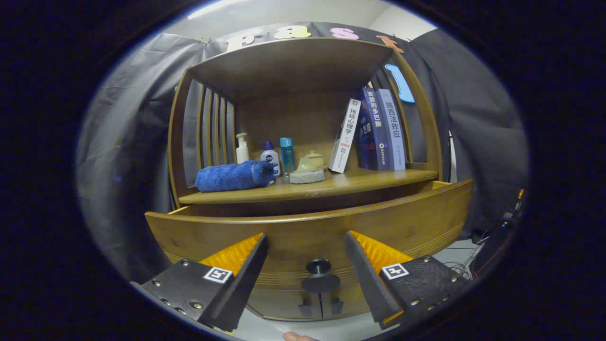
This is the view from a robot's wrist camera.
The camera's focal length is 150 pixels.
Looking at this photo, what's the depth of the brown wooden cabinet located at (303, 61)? Approximately 12.4in
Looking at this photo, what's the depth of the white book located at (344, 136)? Approximately 15.9in
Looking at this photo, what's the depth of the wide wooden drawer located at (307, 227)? Approximately 5.8in
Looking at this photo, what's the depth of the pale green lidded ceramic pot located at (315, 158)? Approximately 18.4in
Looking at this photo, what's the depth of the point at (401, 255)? Approximately 3.4in
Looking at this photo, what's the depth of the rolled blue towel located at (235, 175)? Approximately 11.3in
